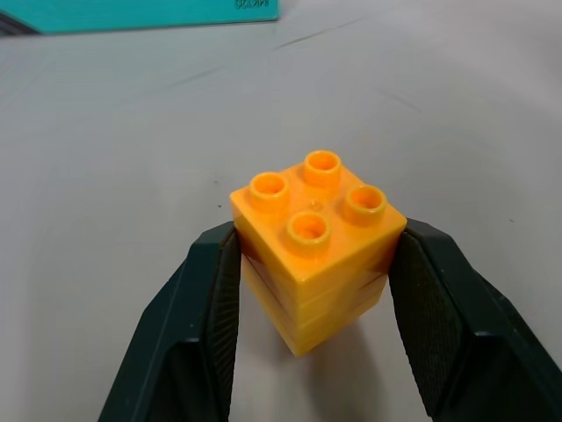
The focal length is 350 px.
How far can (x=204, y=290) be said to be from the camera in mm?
66

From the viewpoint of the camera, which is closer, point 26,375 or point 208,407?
point 208,407

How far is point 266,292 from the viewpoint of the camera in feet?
0.307

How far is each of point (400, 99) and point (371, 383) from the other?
0.156 meters

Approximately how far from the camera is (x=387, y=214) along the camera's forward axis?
0.083 m

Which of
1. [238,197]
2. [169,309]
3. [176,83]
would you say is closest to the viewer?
[169,309]

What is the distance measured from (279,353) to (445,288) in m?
0.059

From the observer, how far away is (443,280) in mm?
65

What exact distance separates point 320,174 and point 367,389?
63 mm

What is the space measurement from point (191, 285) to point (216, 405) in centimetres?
2.3

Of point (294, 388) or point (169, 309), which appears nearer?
point (169, 309)

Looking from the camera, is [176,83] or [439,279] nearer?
[439,279]

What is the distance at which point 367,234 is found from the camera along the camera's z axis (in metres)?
0.079

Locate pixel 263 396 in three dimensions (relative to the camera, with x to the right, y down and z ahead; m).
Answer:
(-0.005, 0.053, 0.098)

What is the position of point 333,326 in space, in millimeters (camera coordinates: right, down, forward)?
(15, 32, 98)

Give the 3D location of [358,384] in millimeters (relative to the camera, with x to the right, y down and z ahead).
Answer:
(22, 50, 99)

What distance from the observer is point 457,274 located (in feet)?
0.216

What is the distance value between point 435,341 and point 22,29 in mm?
325

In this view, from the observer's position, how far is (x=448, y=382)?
2.48 inches

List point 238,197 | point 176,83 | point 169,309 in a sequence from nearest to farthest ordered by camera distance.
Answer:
point 169,309, point 238,197, point 176,83

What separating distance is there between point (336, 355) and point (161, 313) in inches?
2.42

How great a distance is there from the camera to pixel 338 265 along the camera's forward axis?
75 millimetres

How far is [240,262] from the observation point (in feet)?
0.313
